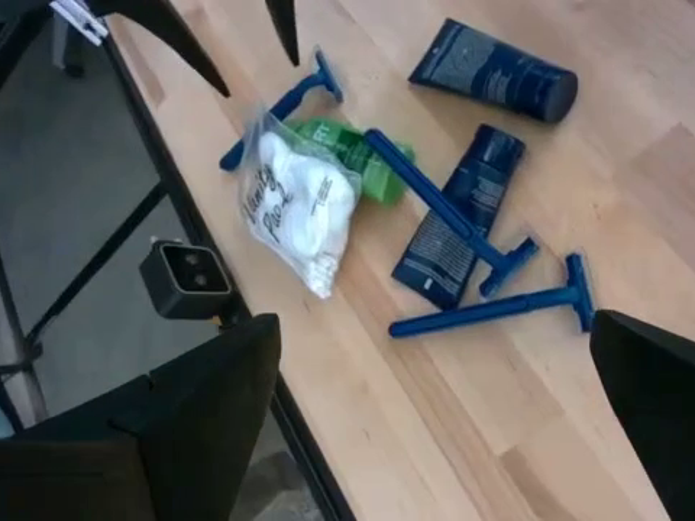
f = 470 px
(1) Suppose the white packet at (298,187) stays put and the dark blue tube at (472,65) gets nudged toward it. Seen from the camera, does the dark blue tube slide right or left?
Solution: left
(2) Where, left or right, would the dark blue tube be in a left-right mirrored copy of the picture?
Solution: left
